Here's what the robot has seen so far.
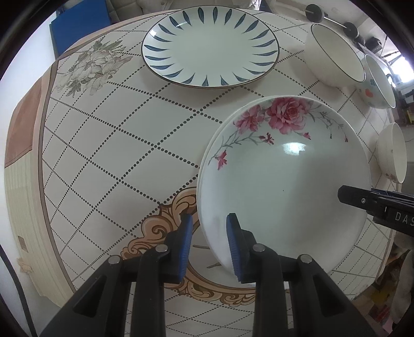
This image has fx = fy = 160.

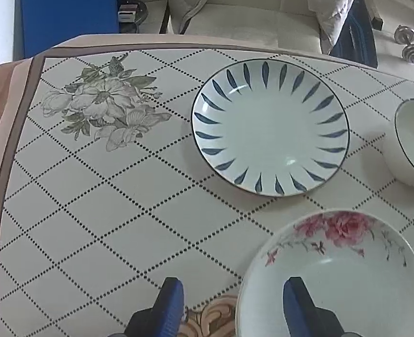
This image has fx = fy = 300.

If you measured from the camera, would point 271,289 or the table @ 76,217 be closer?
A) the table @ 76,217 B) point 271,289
B) point 271,289
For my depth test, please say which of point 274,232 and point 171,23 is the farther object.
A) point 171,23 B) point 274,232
A) point 171,23
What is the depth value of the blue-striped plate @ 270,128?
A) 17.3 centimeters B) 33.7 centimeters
B) 33.7 centimeters
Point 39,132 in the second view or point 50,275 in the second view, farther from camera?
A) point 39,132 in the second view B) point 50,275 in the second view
A) point 39,132 in the second view
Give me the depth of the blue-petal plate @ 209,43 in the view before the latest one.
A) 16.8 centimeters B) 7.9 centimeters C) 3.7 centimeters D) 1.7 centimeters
A) 16.8 centimeters
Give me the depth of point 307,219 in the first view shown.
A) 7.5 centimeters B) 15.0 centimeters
B) 15.0 centimeters
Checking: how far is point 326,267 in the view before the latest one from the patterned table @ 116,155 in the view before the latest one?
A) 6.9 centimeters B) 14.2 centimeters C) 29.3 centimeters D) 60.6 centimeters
C) 29.3 centimeters
